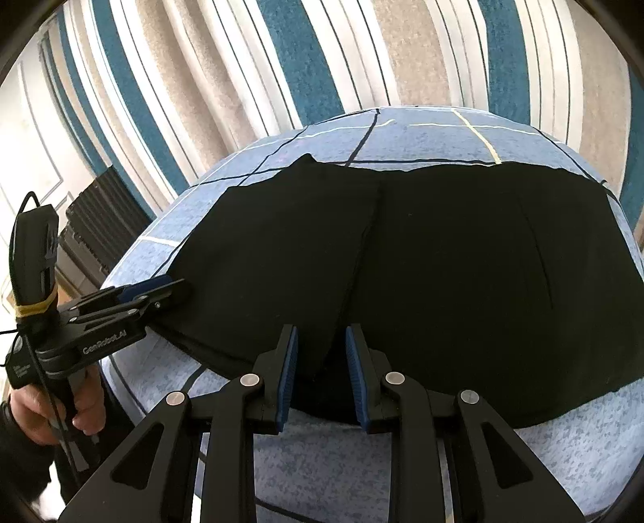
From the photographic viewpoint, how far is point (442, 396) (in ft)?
0.219

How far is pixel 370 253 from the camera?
0.464 ft

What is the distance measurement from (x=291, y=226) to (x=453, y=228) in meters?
0.111

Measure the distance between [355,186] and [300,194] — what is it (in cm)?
4.8

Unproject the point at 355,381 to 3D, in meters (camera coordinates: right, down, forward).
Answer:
(0.013, 0.040, 0.083)

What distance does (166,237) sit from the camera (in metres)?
0.280

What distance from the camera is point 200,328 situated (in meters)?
0.141

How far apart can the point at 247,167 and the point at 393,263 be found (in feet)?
1.062

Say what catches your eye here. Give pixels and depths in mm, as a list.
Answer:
- blue checked tabletop [423,129]: 275 mm

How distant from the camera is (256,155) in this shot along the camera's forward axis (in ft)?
1.320

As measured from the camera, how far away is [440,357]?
3.61 inches

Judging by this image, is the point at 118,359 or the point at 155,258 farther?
the point at 155,258

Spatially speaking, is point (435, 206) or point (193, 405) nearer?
point (193, 405)

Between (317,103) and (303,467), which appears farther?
(317,103)

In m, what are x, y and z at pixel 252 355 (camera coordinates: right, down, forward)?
(-0.035, 0.044, 0.119)

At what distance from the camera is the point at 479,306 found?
9.8 centimetres

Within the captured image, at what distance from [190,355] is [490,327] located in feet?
0.548

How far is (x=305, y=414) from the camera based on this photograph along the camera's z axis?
9.6 cm
